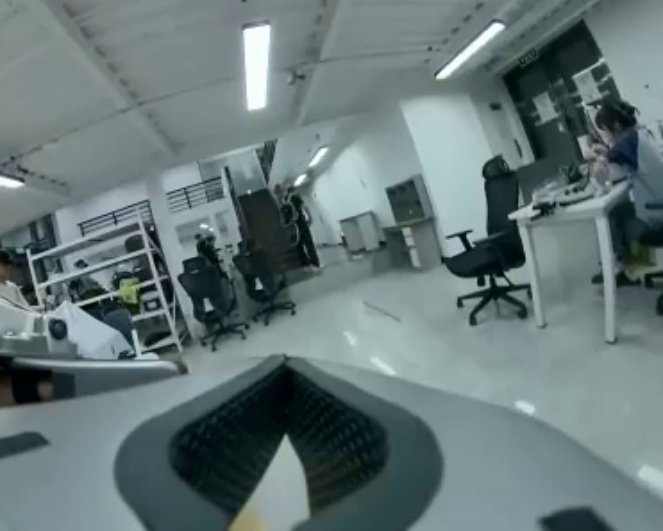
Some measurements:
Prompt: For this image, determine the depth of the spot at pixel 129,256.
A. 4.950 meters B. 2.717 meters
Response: B

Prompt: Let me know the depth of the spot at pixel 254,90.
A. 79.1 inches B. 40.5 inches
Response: A

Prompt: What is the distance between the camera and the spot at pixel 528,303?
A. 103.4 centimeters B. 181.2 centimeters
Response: B

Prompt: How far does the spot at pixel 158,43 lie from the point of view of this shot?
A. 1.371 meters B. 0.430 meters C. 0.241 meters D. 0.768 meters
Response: A

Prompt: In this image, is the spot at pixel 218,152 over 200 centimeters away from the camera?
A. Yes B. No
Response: A

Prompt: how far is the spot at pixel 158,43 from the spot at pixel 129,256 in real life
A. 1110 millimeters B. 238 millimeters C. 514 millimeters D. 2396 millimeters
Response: D

